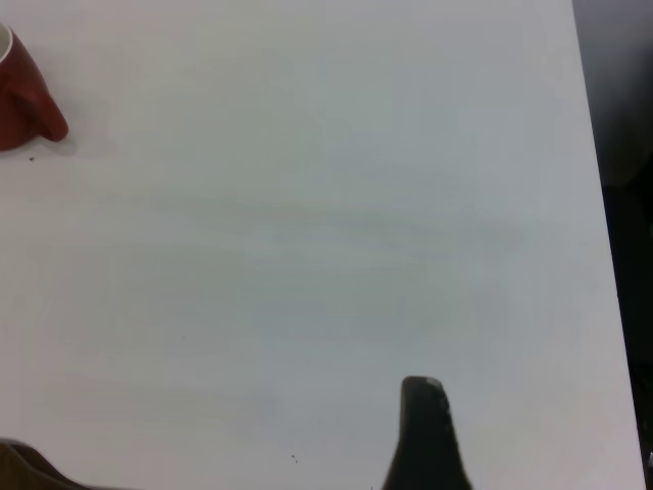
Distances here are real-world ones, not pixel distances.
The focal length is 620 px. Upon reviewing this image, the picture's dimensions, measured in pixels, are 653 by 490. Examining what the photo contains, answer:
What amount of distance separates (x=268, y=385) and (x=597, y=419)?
250 mm

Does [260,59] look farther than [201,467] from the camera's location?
Yes

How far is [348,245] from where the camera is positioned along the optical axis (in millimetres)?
538

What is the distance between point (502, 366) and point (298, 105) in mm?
311

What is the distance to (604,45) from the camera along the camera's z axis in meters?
1.004

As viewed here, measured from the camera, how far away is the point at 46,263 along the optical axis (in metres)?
0.516

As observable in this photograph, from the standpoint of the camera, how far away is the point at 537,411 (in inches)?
18.70

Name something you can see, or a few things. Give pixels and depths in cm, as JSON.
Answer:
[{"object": "red cup", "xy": [26, 102], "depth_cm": 52.2}]

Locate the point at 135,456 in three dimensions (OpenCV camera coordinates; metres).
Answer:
(-0.132, 0.147, 0.446)

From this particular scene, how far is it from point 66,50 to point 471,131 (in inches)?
16.26

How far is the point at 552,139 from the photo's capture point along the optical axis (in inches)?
23.86

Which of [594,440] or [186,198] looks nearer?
[594,440]

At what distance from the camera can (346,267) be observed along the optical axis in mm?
527

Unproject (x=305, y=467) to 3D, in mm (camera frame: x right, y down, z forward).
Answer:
(-11, 156, 447)

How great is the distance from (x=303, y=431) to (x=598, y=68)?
87.3 centimetres

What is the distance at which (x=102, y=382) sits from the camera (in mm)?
471

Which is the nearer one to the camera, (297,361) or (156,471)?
(156,471)

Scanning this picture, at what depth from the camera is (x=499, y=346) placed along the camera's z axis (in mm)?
499
